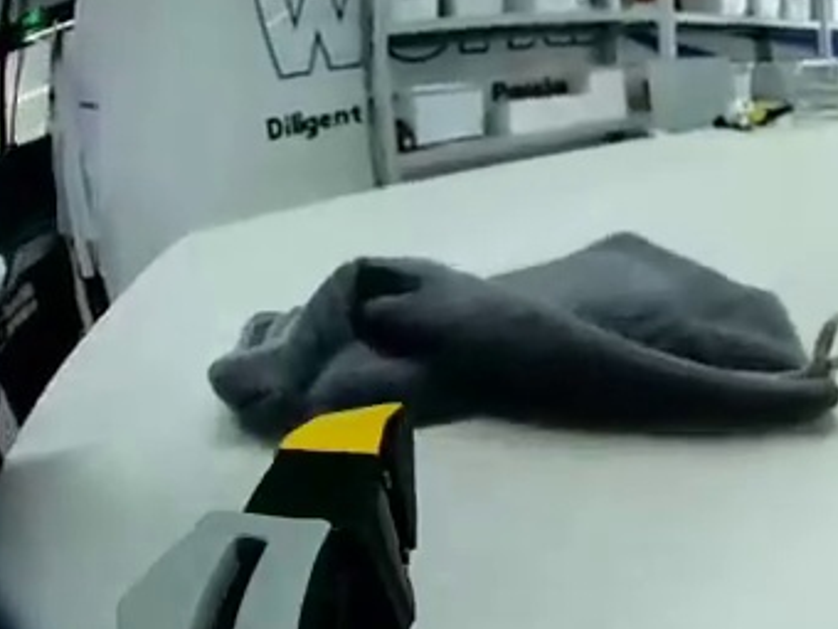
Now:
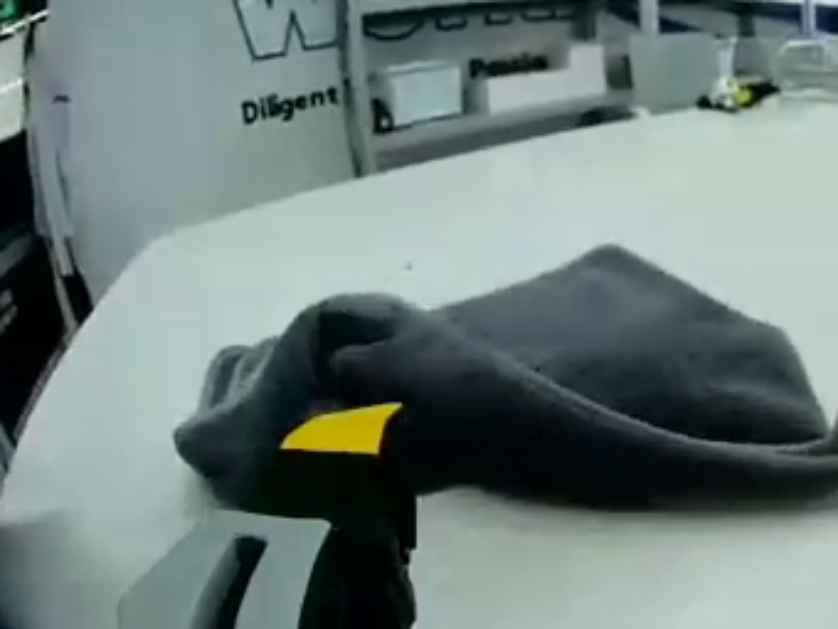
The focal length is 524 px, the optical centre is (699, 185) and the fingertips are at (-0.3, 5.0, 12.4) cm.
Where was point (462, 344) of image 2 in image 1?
[488, 295]
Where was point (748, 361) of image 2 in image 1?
[743, 312]
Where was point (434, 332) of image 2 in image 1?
[462, 286]
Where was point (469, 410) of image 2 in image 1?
[492, 351]
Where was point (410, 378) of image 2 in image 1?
[438, 322]
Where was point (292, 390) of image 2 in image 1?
[326, 338]
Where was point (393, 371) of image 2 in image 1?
[422, 316]
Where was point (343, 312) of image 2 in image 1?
[380, 267]
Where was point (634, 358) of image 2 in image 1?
[643, 307]
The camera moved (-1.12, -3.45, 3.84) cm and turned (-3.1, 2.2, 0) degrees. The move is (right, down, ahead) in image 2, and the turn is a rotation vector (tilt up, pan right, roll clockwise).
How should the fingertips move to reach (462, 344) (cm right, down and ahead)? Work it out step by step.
Match in image 1: (488, 295)
Lens distortion: too large to triangulate
Depth by eye ≈ 23.2 cm
Right of the camera ≈ -11.7 cm
Down from the camera ≈ 7.8 cm
From the fingertips = (right, down, depth) - fingertips = (-11.7, 7.8, 23.2) - (-0.3, 5.0, 12.4) = (-11.4, 2.8, 10.8) cm
Between the fingers? no
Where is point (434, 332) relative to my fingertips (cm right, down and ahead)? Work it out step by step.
Match in image 1: (462, 286)
Lens distortion: too large to triangulate
Depth by eye ≈ 24.3 cm
Right of the camera ≈ -13.9 cm
Down from the camera ≈ 7.7 cm
From the fingertips = (right, down, depth) - fingertips = (-13.9, 7.7, 24.3) - (-0.3, 5.0, 12.4) = (-13.6, 2.7, 11.9) cm
Between the fingers? no
